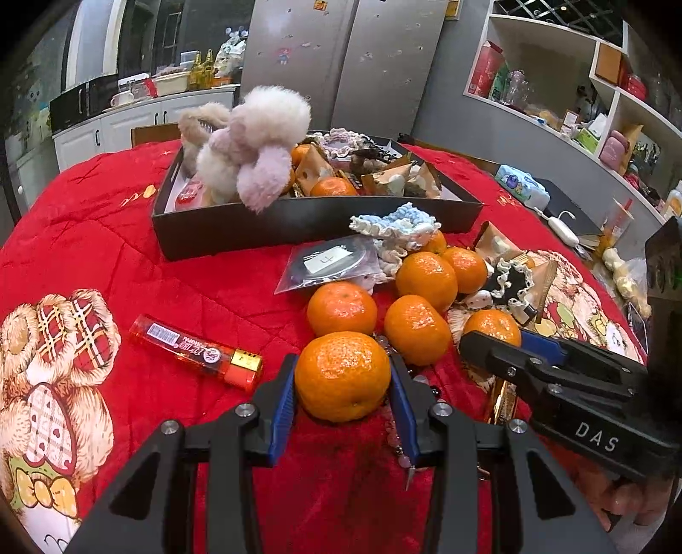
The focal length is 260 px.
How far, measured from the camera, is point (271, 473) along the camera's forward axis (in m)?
0.090

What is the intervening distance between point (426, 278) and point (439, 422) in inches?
3.81

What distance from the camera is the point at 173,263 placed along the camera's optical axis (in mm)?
159

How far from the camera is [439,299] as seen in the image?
151 mm

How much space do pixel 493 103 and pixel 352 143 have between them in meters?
0.969

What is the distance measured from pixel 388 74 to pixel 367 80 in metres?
0.114

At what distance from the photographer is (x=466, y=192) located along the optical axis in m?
0.266

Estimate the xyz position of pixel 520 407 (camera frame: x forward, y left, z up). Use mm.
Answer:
(130, -118, -76)

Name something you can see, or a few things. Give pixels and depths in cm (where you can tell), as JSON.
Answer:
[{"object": "red lighter", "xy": [196, 352], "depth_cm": 11.2}, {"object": "fluffy plush", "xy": [256, 145], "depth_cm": 14.3}, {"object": "black tray", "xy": [299, 222], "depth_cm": 18.3}, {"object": "red-clothed table", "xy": [85, 239]}]

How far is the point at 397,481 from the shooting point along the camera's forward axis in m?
0.096

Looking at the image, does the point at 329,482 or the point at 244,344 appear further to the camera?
the point at 244,344

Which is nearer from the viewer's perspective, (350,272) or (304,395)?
(304,395)

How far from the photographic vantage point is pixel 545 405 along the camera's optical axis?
69 millimetres

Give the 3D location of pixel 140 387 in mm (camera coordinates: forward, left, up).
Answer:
(98, 103, -49)

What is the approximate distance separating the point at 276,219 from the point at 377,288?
8.4 cm

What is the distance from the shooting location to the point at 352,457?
4.03 inches

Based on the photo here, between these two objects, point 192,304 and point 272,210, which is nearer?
point 192,304

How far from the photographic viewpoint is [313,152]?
219mm
